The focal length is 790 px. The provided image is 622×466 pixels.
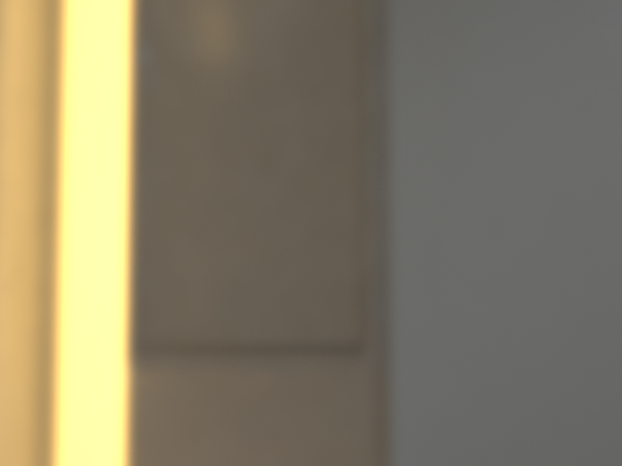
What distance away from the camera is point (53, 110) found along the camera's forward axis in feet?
0.80

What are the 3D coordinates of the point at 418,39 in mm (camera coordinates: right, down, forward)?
(34, -61, 244)

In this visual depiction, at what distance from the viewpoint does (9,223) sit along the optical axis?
25cm

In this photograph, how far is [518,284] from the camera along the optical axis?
247mm

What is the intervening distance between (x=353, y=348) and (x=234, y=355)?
0.04 metres

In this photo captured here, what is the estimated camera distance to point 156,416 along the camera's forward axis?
0.81ft

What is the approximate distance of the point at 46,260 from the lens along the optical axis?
0.25 metres

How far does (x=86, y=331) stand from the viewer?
25 centimetres

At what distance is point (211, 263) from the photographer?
0.25 meters

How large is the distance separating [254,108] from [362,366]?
3.4 inches

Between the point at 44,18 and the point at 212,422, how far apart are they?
14cm

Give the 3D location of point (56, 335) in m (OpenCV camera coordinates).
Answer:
(-0.08, 0.03, 0.25)

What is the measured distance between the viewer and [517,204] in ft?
0.81

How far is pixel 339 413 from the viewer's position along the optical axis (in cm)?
25

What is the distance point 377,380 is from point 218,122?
94mm

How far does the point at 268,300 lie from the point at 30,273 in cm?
7

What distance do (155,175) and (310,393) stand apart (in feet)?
0.27

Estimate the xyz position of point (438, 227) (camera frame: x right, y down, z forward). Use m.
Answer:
(0.04, 0.00, 0.25)
